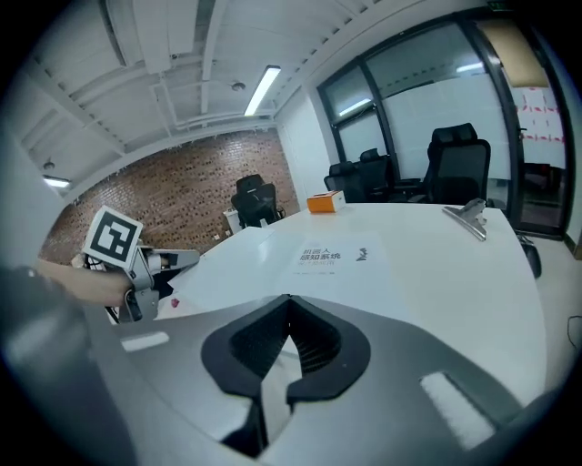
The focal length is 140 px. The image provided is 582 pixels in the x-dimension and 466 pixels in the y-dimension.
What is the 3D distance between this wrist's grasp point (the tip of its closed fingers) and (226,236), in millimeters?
2979

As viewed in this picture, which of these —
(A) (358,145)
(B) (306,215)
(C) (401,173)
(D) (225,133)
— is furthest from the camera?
(D) (225,133)

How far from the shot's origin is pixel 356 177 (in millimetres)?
1527

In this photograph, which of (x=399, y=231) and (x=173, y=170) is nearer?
(x=399, y=231)

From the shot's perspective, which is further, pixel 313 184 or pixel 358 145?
pixel 313 184

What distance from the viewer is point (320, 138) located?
2.102 meters

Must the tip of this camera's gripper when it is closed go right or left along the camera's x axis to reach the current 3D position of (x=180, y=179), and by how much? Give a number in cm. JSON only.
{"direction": "left", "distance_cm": 212.2}

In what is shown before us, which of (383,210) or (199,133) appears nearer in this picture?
(383,210)

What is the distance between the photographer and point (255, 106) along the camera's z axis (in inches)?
71.82

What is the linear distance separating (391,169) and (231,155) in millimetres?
2926

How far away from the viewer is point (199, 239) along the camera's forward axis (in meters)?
2.464

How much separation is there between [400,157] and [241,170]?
287.0cm

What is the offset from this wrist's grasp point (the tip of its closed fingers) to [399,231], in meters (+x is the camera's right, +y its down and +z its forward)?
(0.240, -0.044, 0.145)

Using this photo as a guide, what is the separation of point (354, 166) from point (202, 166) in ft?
8.813

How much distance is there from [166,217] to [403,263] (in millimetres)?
3200

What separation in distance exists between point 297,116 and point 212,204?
2436mm

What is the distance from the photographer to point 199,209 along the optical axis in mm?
2391

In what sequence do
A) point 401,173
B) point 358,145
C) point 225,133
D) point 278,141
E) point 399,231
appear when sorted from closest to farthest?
point 399,231, point 401,173, point 358,145, point 225,133, point 278,141

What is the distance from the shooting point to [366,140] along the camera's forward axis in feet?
5.812

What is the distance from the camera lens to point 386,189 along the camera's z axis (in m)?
1.306

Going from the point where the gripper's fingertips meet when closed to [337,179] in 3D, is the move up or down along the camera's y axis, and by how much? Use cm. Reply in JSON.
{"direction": "up", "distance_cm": 66.4}

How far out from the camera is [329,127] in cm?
208.3

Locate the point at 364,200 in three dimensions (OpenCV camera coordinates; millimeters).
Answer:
(834, -311, 1456)

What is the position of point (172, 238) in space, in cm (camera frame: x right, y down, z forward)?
(-233.0, 20.2, 217.2)

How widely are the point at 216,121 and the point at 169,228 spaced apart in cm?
233.9

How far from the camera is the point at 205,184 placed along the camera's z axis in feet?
7.819

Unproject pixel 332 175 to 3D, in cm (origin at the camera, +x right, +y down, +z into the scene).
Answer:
(52.7, -68.2, 167.8)
